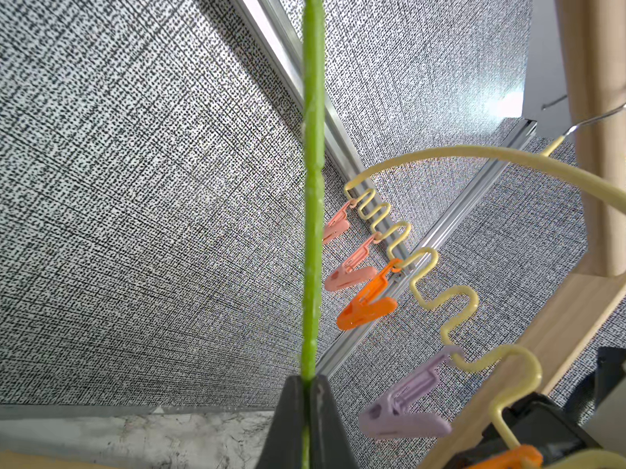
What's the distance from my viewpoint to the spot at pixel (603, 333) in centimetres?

Estimated at 49.2 centimeters.

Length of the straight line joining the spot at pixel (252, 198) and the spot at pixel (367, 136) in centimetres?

21.3 centimeters

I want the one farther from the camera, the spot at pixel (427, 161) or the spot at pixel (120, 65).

The spot at pixel (427, 161) is the more distant one.

